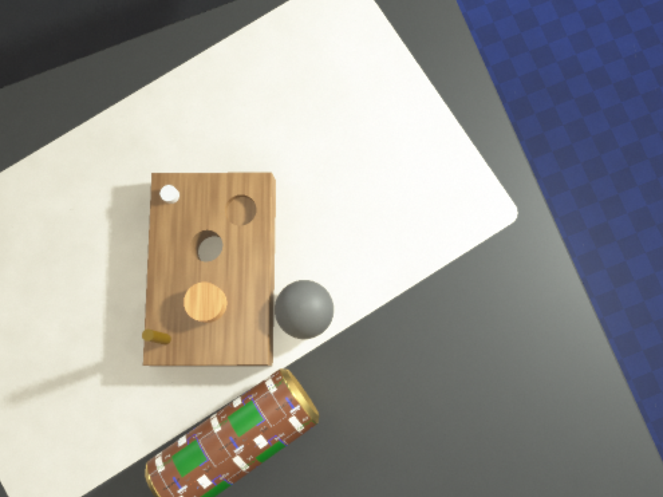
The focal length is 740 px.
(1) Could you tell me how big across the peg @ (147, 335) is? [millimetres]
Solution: ~9 mm.
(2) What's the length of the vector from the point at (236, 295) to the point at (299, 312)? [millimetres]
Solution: ~60 mm.
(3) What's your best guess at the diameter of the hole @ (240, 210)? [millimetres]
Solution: ~26 mm.
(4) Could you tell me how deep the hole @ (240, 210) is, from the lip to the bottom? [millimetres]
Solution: ~7 mm.
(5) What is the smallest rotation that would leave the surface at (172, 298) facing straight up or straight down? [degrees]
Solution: ~0 deg.
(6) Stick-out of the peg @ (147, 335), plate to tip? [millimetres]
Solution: ~48 mm.
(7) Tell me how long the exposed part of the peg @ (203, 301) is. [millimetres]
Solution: ~15 mm.
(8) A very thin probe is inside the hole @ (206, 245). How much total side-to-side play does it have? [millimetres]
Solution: ~27 mm.
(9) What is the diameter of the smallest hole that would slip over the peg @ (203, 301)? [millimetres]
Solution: ~31 mm.
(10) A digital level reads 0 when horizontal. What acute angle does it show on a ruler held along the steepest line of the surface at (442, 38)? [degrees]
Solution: ~0 deg.
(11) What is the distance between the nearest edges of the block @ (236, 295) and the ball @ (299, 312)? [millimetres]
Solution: ~4 mm.
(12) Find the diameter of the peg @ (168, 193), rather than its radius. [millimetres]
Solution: ~14 mm.
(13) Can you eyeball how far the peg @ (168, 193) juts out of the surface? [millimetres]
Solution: ~9 mm.
